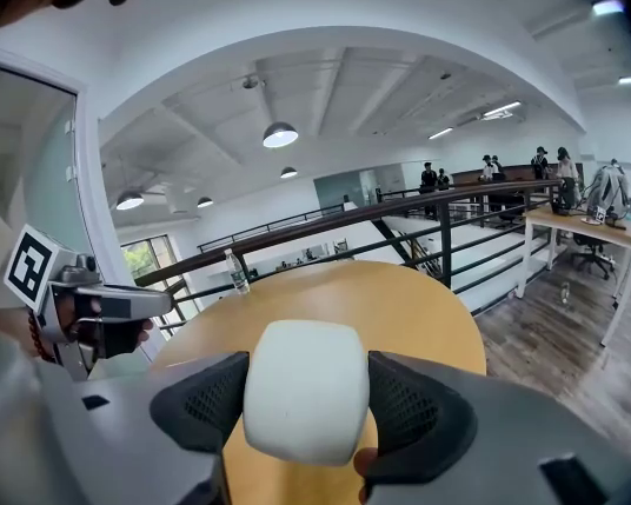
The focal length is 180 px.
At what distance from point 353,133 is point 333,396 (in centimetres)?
705.5

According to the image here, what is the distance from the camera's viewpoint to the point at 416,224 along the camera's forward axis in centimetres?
463.9

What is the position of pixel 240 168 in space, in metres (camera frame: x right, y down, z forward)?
(-2.483, -2.840, 5.454)

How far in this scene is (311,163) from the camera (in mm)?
5757

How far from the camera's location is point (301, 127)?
4.776 metres

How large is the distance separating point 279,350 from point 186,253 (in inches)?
277.63

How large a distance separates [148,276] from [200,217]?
230.37 inches

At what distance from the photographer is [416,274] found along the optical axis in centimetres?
58.7

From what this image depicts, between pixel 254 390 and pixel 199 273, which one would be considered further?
pixel 199 273

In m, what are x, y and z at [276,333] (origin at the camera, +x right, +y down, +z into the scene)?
(-0.020, 0.041, 0.082)

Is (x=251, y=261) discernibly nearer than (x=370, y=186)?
Yes

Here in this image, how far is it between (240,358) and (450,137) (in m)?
7.452

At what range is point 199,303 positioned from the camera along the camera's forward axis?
5.181 meters

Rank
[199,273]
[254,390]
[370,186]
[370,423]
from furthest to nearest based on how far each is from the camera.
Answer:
[370,186] > [199,273] > [370,423] > [254,390]

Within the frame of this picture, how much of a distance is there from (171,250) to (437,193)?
7106mm

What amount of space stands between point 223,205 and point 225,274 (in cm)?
242.4

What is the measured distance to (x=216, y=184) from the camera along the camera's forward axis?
545.5 cm

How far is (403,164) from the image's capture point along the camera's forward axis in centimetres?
602.5

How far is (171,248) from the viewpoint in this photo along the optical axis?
16.909 ft

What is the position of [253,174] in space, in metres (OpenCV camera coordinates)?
(-2.055, -2.636, 5.580)

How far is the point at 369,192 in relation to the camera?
6328 millimetres

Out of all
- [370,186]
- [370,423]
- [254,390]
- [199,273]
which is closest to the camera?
[254,390]
